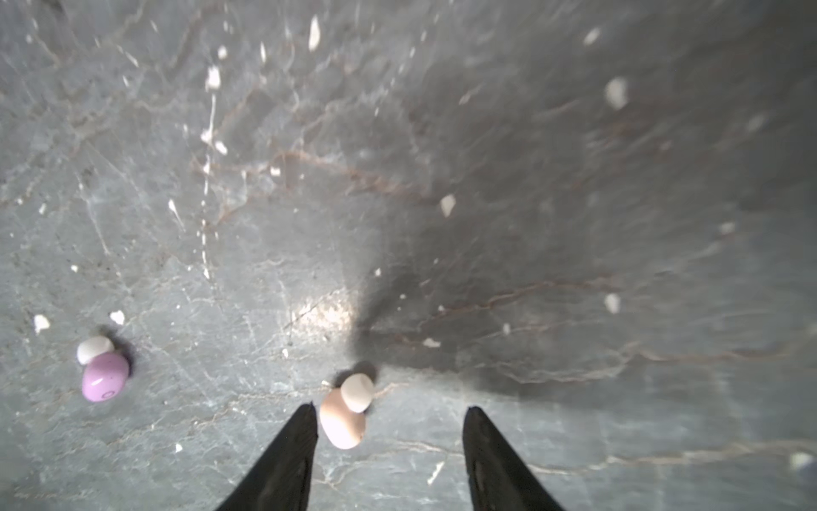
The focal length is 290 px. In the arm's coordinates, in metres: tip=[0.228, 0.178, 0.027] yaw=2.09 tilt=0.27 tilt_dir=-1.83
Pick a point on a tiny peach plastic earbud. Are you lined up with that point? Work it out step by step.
Tiny peach plastic earbud: at (341, 424)
Going straight down, the gripper lands at: (404, 382)
Offset right in the picture ≈ -0.022 m
Offset up in the picture ≈ -0.013 m
Picture right, in the arm's axes = (cos(yaw), sin(yaw)) = (cos(2.09), sin(2.09)) = (-0.496, 0.868)
Picture up, in the arm's axes = (-sin(yaw), cos(yaw)) = (-0.868, -0.496)
Move = offset right * picture right + offset up * picture up = -0.022 * (-0.496, 0.868) + (-0.013) * (-0.868, -0.496) = (0.022, -0.013) m
Target = tip + move = (0.228, 0.178) + (0.022, -0.013) = (0.250, 0.165) m
Distance to move = sqrt(0.022^2 + (-0.013)^2) = 0.026 m
Lined up (within 0.02 m)? 0.026 >= 0.02, so no
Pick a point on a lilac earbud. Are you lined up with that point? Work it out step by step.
Lilac earbud: at (104, 376)
Going straight down, the gripper lands at: (404, 382)
Offset right in the picture ≈ -0.134 m
Offset up in the picture ≈ -0.009 m (measured in the arm's xy plane; from this camera angle, the point appears above the landing spot)
Picture right, in the arm's axes = (cos(yaw), sin(yaw)) = (cos(2.09), sin(2.09)) = (-0.496, 0.868)
Picture up, in the arm's axes = (-sin(yaw), cos(yaw)) = (-0.868, -0.496)
Move = offset right * picture right + offset up * picture up = -0.134 * (-0.496, 0.868) + (-0.009) * (-0.868, -0.496) = (0.074, -0.112) m
Target = tip + move = (0.228, 0.178) + (0.074, -0.112) = (0.302, 0.066) m
Distance to move = sqrt(0.074^2 + (-0.112)^2) = 0.134 m
Lined up (within 0.02 m)? 0.134 >= 0.02, so no
